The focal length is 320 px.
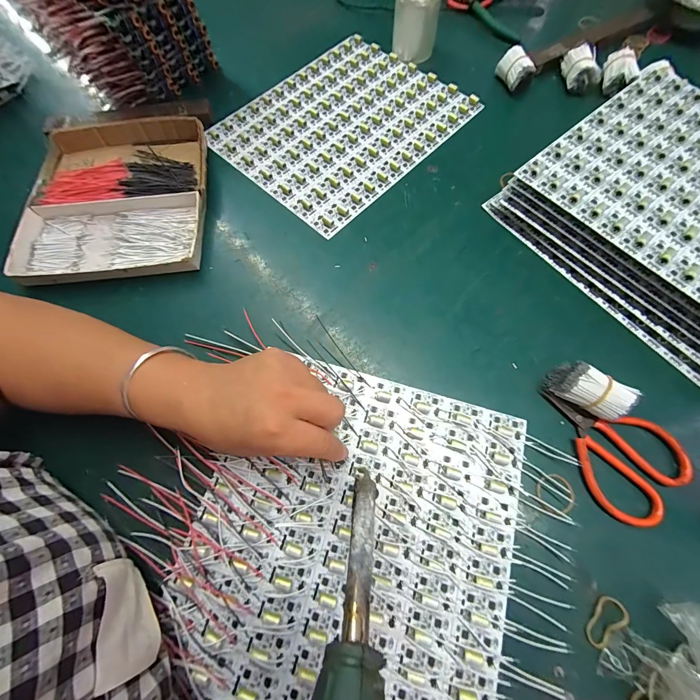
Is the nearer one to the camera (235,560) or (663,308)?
(235,560)

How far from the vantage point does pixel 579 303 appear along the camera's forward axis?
31.3 centimetres

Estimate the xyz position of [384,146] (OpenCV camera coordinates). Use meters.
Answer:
(0.042, -0.249, 0.389)

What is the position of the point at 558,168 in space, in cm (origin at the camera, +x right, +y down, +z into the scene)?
(20.2, -17.6, 30.8)

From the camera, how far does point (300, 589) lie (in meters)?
0.235

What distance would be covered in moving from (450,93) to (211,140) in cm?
31.3

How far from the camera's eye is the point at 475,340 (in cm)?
30.5

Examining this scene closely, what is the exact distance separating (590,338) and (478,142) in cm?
26.7

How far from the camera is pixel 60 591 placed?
6.38 inches

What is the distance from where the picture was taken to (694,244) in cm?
27.1

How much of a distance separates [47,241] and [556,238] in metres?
0.537

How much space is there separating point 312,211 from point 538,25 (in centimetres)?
50.1

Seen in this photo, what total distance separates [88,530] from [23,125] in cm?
57.7

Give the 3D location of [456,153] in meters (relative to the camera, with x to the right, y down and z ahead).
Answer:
(0.129, -0.238, 0.384)

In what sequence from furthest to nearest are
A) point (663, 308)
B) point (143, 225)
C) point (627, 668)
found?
point (143, 225), point (663, 308), point (627, 668)

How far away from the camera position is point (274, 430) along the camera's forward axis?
0.201 meters

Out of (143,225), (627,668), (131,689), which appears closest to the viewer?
(131,689)

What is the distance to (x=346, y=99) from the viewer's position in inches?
16.46

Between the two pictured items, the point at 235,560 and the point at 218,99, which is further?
the point at 218,99

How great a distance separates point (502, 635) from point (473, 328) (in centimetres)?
23.8

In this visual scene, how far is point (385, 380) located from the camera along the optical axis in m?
0.292

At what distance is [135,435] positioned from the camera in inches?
11.22

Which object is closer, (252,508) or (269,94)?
(252,508)
